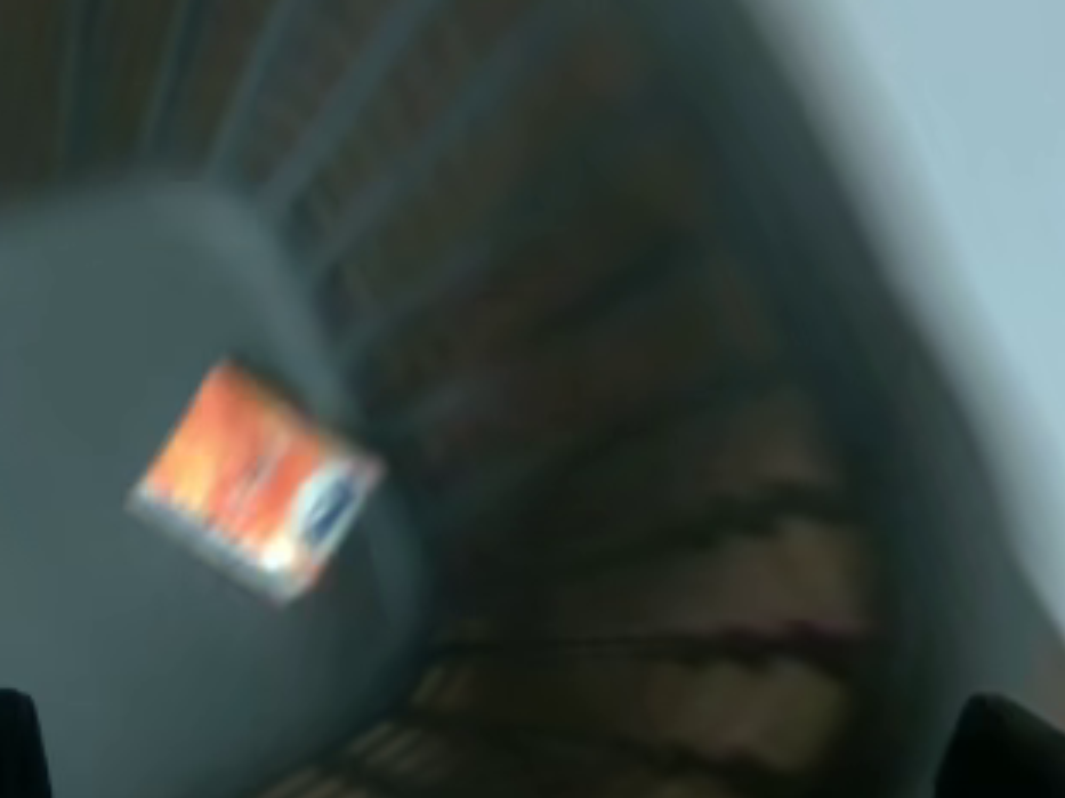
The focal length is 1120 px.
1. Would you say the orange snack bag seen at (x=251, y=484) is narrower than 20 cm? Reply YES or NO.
YES
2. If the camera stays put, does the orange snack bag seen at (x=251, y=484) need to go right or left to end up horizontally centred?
Right
